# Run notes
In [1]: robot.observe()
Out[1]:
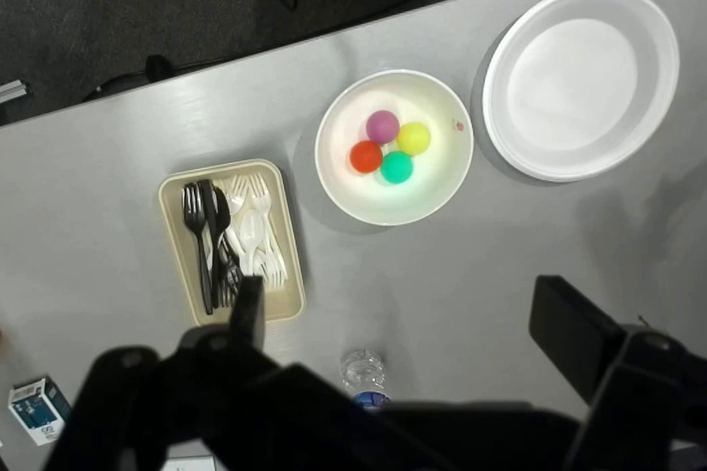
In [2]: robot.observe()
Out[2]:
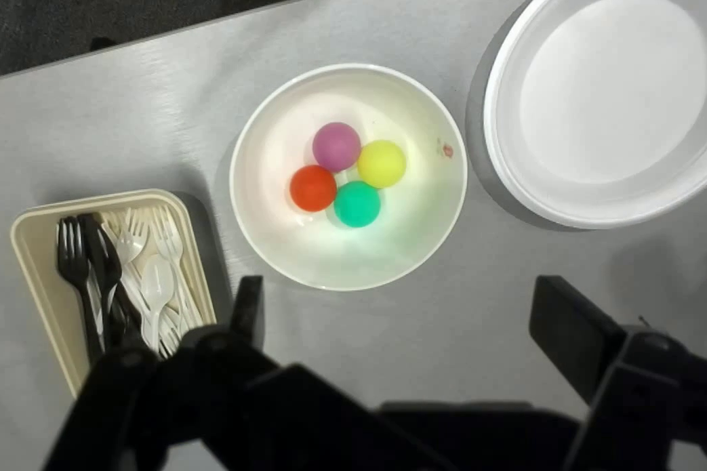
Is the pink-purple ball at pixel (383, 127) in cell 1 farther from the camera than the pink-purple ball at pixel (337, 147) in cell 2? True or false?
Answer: true
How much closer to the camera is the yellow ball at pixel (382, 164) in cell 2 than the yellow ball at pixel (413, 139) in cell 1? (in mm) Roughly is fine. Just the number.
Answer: 186
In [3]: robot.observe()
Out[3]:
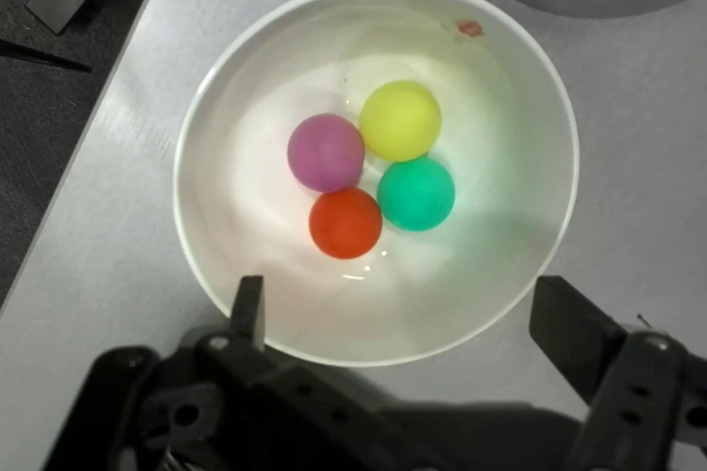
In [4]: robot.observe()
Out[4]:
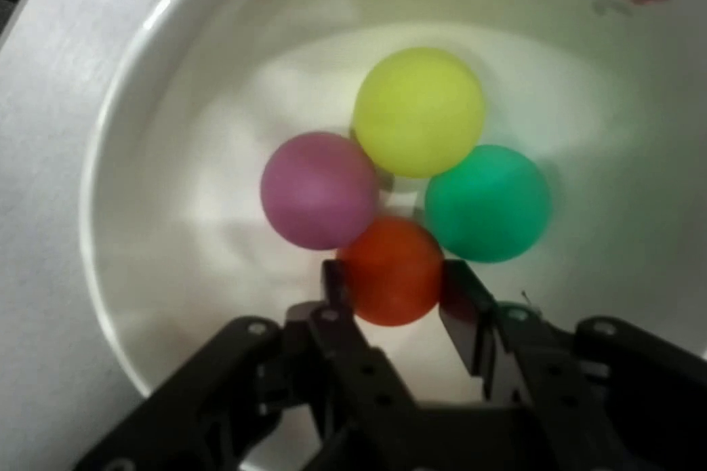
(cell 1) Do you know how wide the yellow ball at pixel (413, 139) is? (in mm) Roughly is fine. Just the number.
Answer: 39
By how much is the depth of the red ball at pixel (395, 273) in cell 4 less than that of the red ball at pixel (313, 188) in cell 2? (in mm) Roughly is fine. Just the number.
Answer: 260
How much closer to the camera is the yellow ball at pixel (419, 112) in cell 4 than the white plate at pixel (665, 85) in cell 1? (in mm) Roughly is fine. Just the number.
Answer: 434
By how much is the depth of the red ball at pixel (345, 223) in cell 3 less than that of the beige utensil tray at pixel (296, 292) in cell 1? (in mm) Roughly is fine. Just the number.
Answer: 400
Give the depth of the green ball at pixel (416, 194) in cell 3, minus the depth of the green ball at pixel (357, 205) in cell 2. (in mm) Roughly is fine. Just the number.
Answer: -161
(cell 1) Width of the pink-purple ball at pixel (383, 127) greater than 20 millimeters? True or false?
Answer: true
